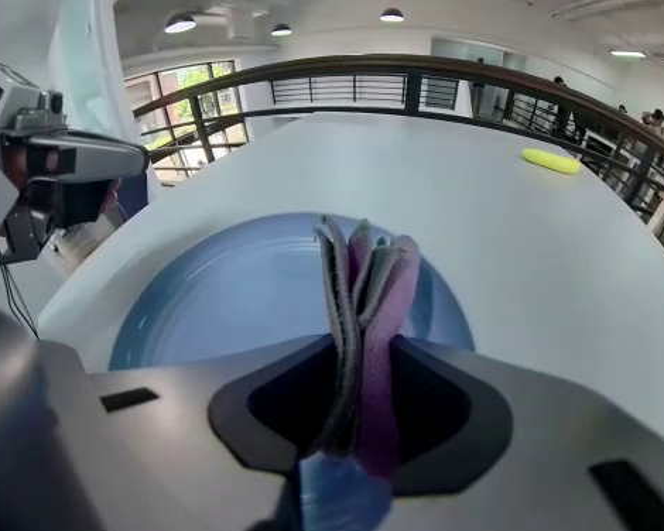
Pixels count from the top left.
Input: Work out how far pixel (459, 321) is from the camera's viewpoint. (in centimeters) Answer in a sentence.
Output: Pixel (459, 321) sits 12.1 cm from the camera.
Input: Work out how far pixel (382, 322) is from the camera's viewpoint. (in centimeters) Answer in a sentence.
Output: Pixel (382, 322) sits 10.0 cm from the camera.
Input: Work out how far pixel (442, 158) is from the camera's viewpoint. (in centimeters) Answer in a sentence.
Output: Pixel (442, 158) sits 36.0 cm from the camera.
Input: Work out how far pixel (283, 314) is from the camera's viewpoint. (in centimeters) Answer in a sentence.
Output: Pixel (283, 314) sits 17.6 cm from the camera.
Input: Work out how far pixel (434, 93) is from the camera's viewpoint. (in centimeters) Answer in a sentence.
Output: Pixel (434, 93) sits 448.6 cm from the camera.
